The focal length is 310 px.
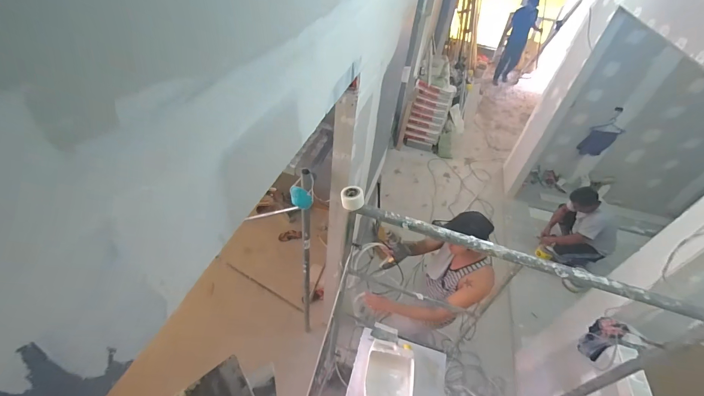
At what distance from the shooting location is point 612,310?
1516 millimetres

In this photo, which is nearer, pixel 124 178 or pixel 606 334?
pixel 124 178

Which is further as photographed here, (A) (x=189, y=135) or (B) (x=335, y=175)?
(B) (x=335, y=175)

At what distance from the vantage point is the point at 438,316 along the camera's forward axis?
5.221 ft

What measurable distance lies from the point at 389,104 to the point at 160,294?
6.292ft

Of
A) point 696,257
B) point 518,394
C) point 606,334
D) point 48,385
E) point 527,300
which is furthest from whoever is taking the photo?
point 527,300

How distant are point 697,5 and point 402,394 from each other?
2334 millimetres

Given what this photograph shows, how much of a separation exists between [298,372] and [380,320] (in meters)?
0.74

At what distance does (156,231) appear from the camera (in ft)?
1.26

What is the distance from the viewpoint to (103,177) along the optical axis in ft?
0.98

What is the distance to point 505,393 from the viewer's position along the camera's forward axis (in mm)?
2192

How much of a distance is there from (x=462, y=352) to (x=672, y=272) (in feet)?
4.58

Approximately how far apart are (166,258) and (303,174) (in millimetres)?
965

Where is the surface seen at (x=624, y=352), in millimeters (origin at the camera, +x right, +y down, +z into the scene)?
(1244, 705, 1431)

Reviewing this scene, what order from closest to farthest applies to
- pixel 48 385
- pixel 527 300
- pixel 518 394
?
pixel 48 385 → pixel 518 394 → pixel 527 300

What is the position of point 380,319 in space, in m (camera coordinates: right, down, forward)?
(0.220, 0.951, 2.449)

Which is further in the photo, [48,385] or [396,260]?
[396,260]

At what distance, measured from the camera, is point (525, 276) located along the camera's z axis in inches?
99.63

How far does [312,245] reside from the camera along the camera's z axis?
2900mm

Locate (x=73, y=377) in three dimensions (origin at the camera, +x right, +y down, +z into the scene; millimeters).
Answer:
(-291, 187, 328)

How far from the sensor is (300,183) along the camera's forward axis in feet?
4.66

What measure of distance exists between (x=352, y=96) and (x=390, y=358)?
1153 mm

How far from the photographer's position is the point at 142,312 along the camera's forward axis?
1.294 ft
